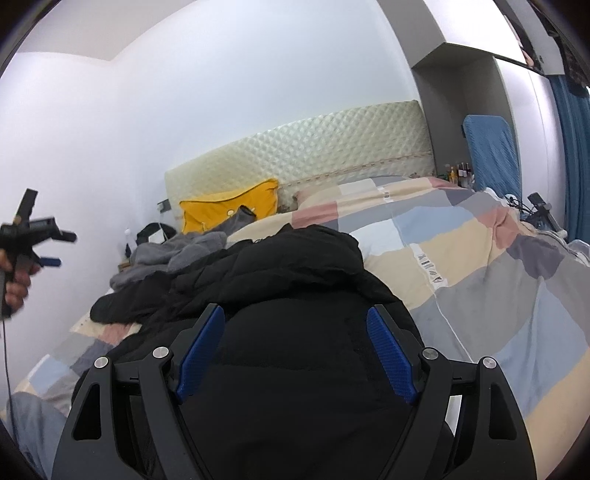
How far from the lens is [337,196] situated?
3.200 feet

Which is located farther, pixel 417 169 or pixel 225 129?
pixel 225 129

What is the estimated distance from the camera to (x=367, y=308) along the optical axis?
0.321 meters

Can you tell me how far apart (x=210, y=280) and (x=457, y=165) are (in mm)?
1500

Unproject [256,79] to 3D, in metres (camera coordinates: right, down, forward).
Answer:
(-0.232, -1.050, 1.135)

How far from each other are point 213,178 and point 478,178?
4.774 feet

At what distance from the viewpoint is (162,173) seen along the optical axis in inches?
56.53

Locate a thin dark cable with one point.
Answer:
(5, 354)

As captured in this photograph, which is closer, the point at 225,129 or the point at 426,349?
the point at 426,349

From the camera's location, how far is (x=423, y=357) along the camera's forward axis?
66 mm

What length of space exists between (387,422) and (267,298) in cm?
27.3

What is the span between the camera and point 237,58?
108.0 centimetres

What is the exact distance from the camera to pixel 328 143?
45.82 inches

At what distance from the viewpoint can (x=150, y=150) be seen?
4.510 ft

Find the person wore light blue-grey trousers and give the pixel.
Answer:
[33, 424]

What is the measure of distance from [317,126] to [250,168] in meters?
0.461

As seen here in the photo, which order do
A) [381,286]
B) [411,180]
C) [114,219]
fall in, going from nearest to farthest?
1. [381,286]
2. [411,180]
3. [114,219]

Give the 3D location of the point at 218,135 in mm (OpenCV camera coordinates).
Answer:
(-488, -721, 1292)

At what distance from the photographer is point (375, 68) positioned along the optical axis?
1017mm
